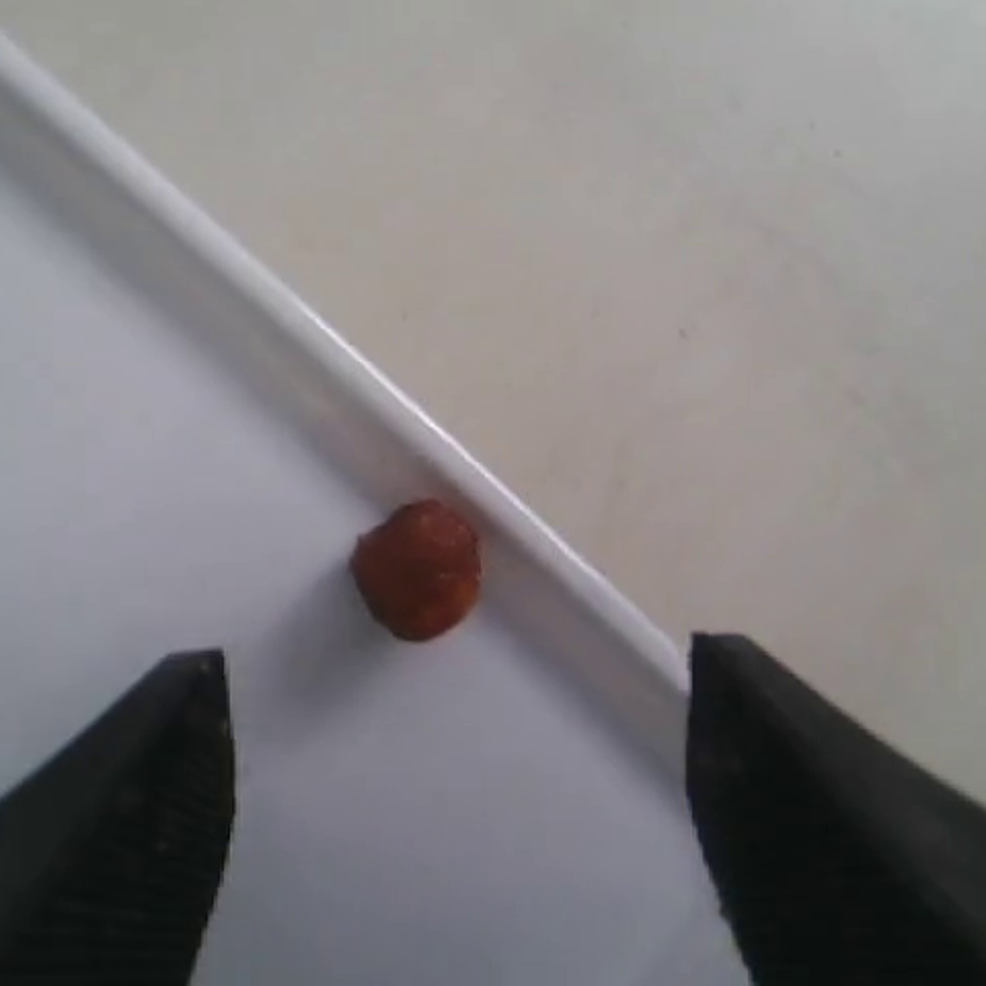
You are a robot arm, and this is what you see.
Find the gripper-frame vertical offset from the pointing axis to the tray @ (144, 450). In cm, please. Number only. Positive means up.
=> +0.3
find the forward offset of the tray from the fingertips along the approach axis
In cm, please. Number only.
=> 7.9
Relative to where the hand is now, is the tray left or right?
=> left
